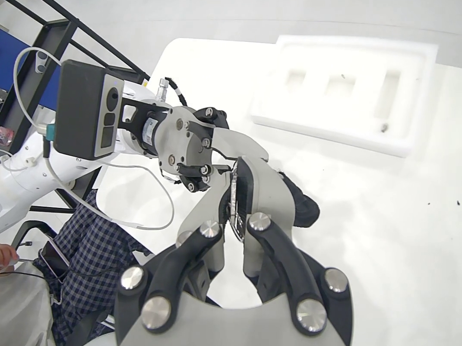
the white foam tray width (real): 11.3 in
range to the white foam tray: 13.0 in
